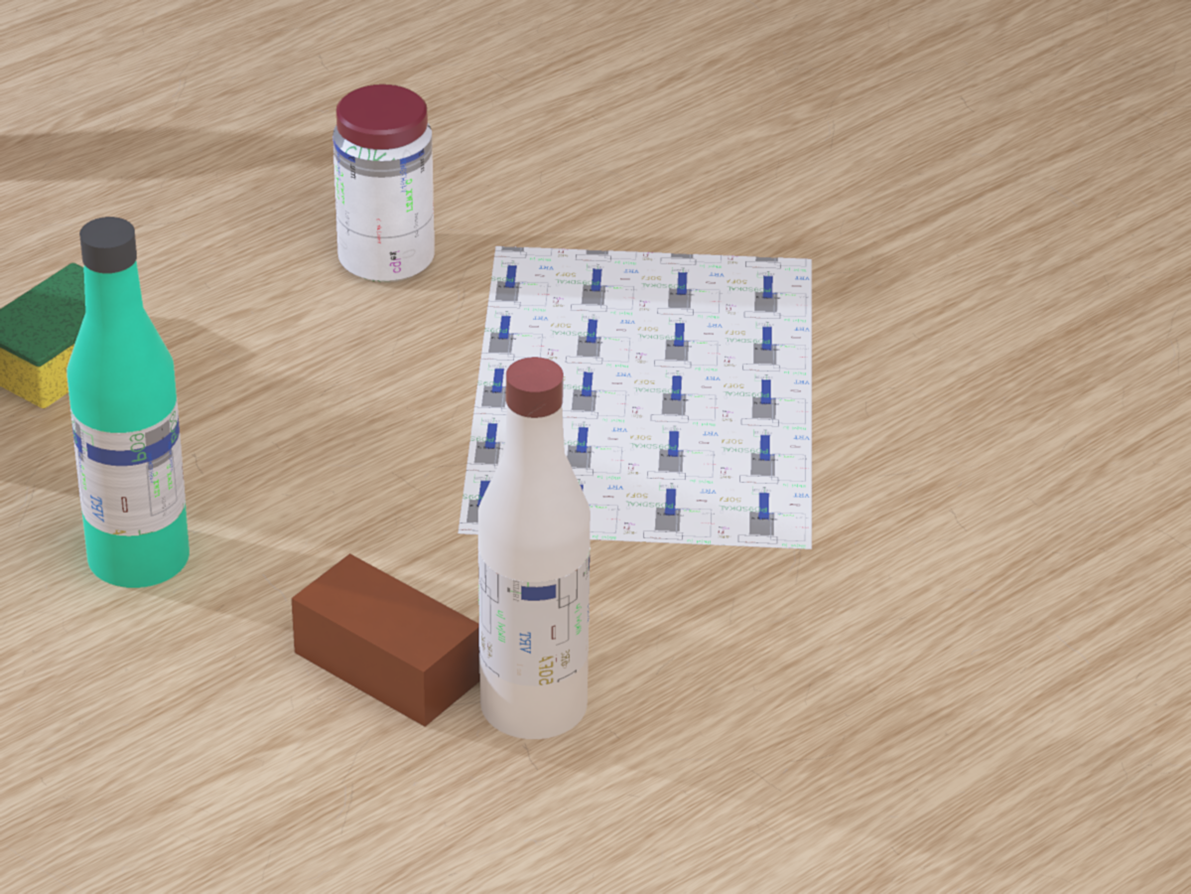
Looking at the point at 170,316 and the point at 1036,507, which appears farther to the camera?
the point at 170,316

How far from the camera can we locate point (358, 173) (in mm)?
2084

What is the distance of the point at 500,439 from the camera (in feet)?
6.605

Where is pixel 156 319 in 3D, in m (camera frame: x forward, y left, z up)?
(2.106, 0.283, 0.082)

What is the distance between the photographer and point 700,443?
6.604 feet

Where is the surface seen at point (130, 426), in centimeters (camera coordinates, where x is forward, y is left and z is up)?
(182.7, 26.0, 1.1)

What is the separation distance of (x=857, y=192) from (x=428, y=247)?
0.306 meters

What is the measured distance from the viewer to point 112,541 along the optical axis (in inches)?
74.04

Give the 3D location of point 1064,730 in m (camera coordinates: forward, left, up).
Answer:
(1.817, -0.261, -0.158)

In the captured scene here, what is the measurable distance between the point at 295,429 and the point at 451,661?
270 millimetres

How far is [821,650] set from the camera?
1867 millimetres

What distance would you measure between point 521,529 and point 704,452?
1.017ft

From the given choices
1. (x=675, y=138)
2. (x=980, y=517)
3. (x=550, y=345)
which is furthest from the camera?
(x=675, y=138)

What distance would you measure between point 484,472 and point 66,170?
1.437 ft

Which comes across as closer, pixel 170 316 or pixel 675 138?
pixel 170 316

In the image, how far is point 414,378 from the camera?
6.760 feet

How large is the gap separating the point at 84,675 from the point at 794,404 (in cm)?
48.6

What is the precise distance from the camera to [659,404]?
2043mm

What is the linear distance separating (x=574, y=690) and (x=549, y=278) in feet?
1.401

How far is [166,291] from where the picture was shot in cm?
213.0

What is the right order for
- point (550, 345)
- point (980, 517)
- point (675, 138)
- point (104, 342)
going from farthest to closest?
point (675, 138) → point (550, 345) → point (980, 517) → point (104, 342)

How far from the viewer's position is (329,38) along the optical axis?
237.7 cm

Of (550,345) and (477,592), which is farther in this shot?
(550,345)
